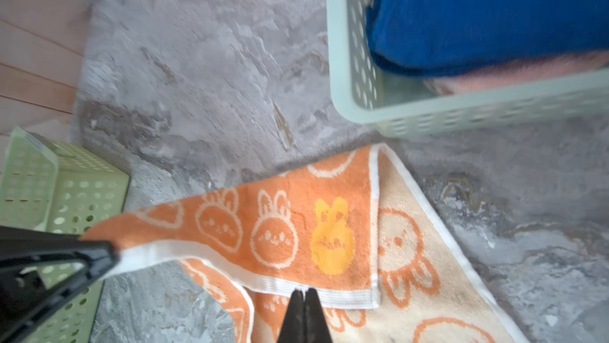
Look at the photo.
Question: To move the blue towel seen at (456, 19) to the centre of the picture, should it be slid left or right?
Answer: left

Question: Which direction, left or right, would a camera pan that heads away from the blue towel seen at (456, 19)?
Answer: left

